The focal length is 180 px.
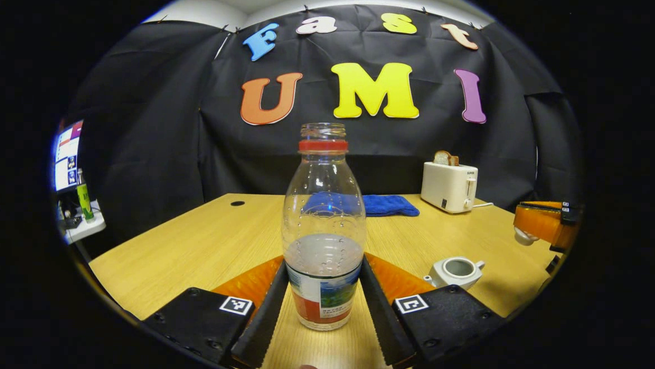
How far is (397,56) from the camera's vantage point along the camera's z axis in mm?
524

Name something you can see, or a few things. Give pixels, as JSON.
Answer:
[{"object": "open teapot", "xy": [455, 270]}, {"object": "lid", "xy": [524, 236]}, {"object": "uncapped water bottle", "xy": [323, 224]}]

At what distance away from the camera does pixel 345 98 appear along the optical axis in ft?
1.935

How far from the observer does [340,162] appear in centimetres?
10.7

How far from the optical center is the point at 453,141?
0.581 metres

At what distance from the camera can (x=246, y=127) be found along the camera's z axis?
663 millimetres

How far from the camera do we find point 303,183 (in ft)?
0.336

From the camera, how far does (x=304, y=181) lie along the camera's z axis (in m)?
0.103

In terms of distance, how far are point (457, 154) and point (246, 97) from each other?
3.112 ft

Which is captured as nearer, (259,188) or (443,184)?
(443,184)

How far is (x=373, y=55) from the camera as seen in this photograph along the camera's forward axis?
538mm

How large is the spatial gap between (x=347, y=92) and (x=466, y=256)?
669mm

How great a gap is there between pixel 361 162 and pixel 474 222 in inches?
17.29

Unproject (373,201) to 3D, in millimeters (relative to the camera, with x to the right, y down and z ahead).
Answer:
(141, 58, 527)

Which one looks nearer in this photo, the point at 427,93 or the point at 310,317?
the point at 310,317

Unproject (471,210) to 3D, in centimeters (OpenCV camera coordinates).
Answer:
(45.1, 9.4, 41.9)

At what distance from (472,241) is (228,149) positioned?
2.949 ft

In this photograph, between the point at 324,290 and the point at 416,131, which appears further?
the point at 416,131
